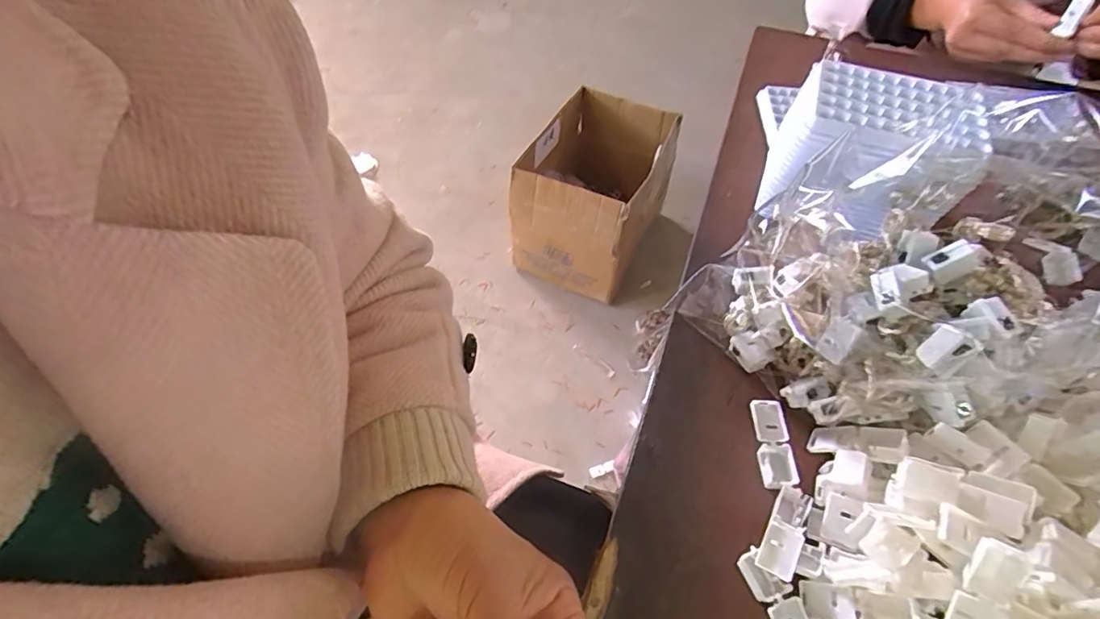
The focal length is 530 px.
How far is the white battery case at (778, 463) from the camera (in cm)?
33.7
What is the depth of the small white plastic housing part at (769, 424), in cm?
35.2
